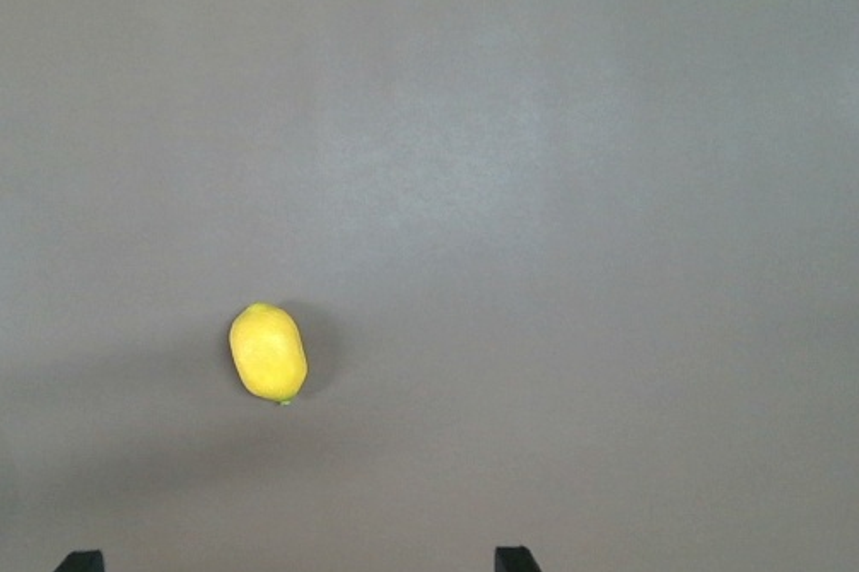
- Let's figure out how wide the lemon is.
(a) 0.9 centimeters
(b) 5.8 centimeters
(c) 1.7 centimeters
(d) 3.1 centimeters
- b
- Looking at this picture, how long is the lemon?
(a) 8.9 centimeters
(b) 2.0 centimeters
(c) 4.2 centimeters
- a
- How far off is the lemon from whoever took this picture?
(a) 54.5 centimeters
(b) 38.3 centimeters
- a
